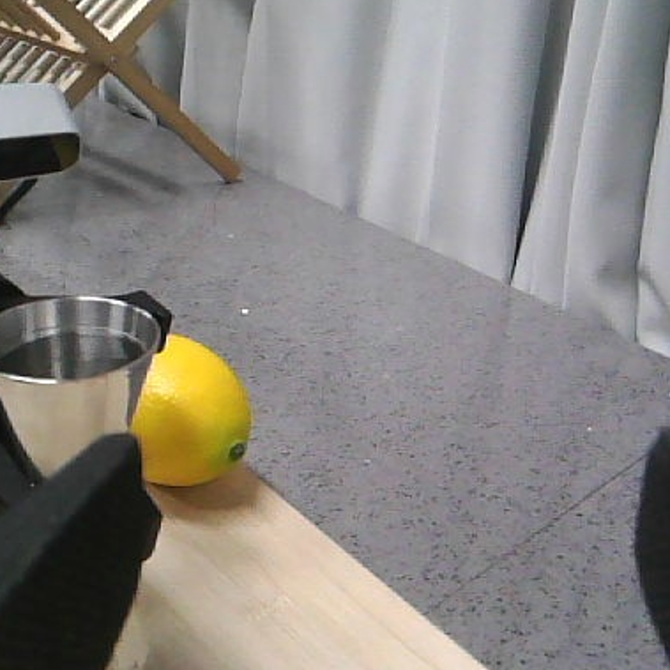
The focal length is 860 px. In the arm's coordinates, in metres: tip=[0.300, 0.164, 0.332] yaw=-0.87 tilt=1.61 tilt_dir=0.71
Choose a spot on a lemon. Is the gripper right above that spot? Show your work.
Lemon: pixel (191, 425)
Spot straight below the gripper: below the picture
Gap right in the picture ≈ -0.080 m
Gap up in the picture ≈ 0.230 m
Picture right, in the arm's axes = (cos(yaw), sin(yaw)) = (cos(-0.87), sin(-0.87)) = (0.645, -0.764)
Picture up, in the arm's axes = (-sin(yaw), cos(yaw)) = (0.764, 0.645)
Move = gap right × picture right + gap up × picture up = -0.080 × (0.645, -0.764) + 0.230 × (0.764, 0.645) = (0.124, 0.209) m
New position = tip + move = (0.300, 0.164) + (0.124, 0.209) = (0.424, 0.373) m
Length of the move = √(0.124² + 0.209²) = 0.243 m
Lined up (within 0.02 m)? 0.243 ≥ 0.02, so no
